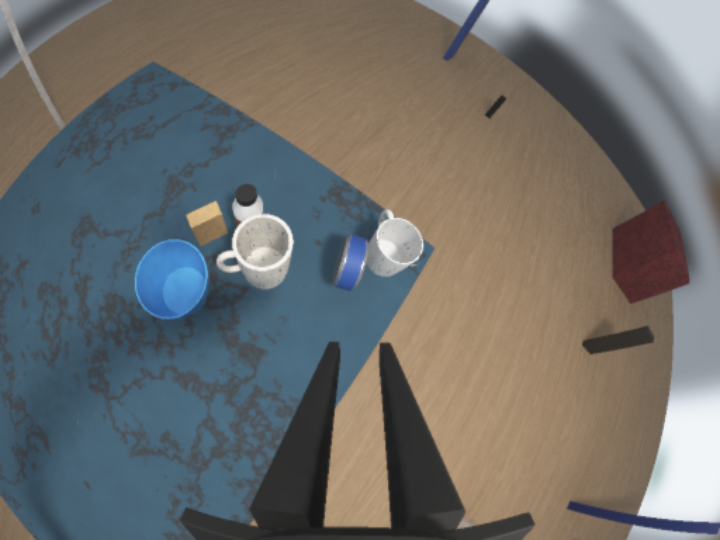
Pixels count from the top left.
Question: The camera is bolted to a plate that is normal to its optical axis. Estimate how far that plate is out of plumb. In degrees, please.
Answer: 66 degrees

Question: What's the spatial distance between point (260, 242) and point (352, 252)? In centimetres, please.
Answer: 15.1 cm

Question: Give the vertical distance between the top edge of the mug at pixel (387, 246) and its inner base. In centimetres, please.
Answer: 7.5 cm

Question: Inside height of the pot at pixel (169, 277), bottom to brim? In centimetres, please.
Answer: 7.1 cm

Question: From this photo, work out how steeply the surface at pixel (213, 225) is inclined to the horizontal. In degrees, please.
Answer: 89 degrees

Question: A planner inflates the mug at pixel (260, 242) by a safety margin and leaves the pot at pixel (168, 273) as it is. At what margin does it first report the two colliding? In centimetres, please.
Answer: 1.5 cm

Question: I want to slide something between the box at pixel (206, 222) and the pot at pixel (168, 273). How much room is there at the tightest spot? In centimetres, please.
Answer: 2.3 cm

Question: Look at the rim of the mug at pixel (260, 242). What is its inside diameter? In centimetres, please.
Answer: 7.1 cm

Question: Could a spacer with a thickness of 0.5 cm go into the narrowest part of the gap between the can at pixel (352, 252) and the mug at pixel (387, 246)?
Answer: yep

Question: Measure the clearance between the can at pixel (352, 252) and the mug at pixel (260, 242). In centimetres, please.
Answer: 7.0 cm

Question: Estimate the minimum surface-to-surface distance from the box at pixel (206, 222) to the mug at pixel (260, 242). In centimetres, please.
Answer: 4.9 cm

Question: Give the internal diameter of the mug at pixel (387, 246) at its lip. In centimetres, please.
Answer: 7.5 cm

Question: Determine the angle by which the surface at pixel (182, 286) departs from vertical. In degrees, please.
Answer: 90 degrees

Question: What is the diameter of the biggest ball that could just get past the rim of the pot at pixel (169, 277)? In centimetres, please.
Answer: 10.9 cm

